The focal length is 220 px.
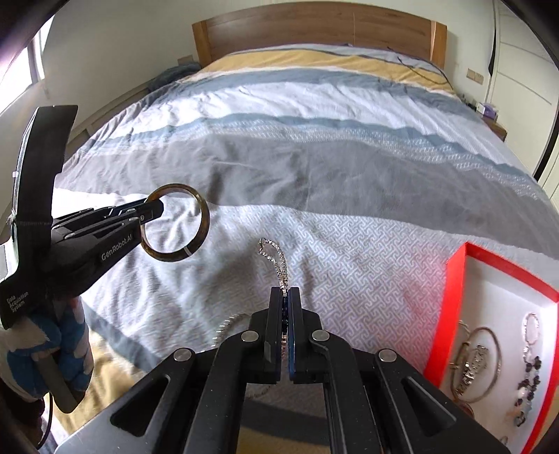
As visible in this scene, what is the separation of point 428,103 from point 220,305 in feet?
2.739

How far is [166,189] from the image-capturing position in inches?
7.03

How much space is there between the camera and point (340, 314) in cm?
15.5

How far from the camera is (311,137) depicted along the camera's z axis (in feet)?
1.038

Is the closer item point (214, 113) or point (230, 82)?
point (214, 113)

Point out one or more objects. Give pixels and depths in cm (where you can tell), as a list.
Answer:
- bedspread (349, 175): 24.8 cm
- beaded strand (529, 377)
- bangle (204, 217)
- silver chain (276, 262)
- red tray (451, 297): 12.9 cm

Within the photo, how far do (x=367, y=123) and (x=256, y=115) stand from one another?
0.728ft

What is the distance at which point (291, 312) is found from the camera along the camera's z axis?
0.316ft

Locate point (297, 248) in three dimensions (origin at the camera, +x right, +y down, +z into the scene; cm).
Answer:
(1.2, 1.0, 19.5)

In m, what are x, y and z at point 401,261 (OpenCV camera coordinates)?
(0.105, 0.021, 0.173)

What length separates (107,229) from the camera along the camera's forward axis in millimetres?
99

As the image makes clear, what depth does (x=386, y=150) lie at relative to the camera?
0.931 ft

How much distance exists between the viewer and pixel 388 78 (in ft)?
2.350

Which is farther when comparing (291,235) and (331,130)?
(331,130)

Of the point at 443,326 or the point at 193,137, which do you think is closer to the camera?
the point at 443,326

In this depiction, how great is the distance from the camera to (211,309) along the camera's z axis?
0.550 ft

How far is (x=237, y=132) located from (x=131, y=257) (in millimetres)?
271

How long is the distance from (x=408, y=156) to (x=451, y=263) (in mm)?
194
